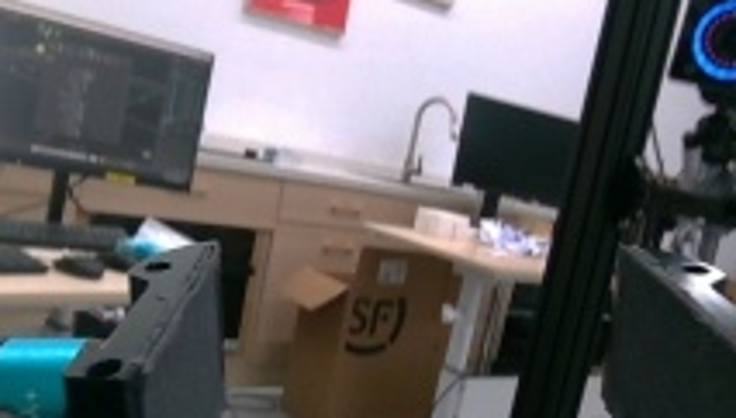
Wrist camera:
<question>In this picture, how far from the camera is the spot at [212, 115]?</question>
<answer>3.07 m</answer>
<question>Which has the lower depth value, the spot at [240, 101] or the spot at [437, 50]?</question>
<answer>the spot at [240, 101]</answer>
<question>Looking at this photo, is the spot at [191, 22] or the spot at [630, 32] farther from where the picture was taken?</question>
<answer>the spot at [191, 22]</answer>
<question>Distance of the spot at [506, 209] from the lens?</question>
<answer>3.18 m</answer>
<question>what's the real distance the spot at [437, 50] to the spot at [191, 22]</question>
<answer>1.22 m</answer>
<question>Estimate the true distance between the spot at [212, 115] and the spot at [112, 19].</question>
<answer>0.53 m</answer>
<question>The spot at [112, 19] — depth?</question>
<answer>2.78 m</answer>
